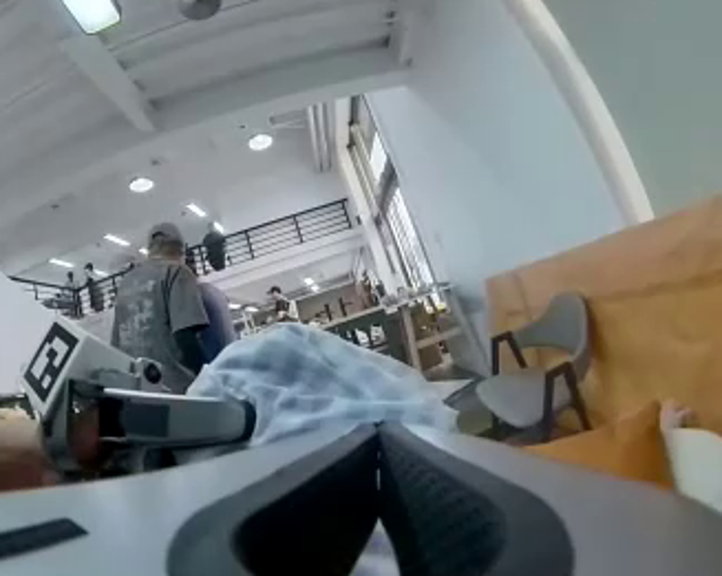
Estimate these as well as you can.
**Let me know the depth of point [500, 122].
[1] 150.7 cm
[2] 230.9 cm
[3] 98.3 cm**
1

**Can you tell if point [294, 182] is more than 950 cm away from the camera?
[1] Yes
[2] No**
2

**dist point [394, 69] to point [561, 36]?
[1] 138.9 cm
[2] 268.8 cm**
1

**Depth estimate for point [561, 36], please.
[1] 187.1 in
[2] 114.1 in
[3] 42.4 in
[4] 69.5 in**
3

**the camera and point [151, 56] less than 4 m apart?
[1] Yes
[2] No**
1

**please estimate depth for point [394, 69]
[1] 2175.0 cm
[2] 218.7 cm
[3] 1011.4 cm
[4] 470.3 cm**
2

